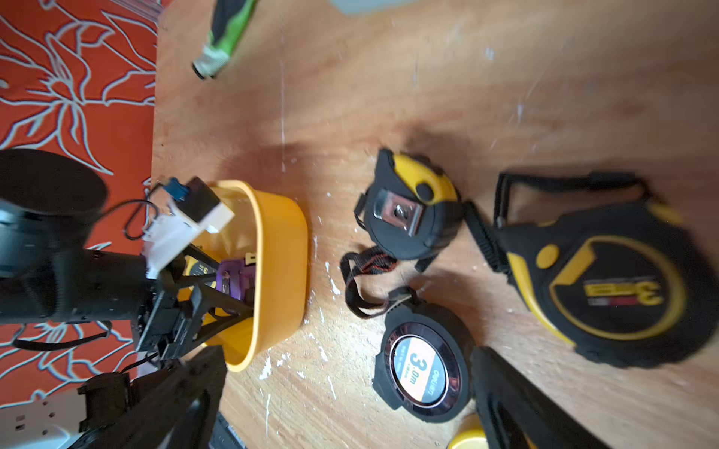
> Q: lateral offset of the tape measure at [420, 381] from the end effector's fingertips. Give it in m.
About 0.04 metres right, I think.
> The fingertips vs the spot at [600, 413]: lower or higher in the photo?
In the photo, the fingertips appear higher than the spot at [600, 413].
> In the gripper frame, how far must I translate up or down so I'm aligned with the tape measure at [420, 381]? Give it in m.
The gripper should go 0.06 metres down.
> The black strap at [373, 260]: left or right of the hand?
Right for the black strap at [373, 260].
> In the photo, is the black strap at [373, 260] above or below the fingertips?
The black strap at [373, 260] appears above the fingertips in the photo.
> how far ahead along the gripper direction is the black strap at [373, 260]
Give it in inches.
4 inches.
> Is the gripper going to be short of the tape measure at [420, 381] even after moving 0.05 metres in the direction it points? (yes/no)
No
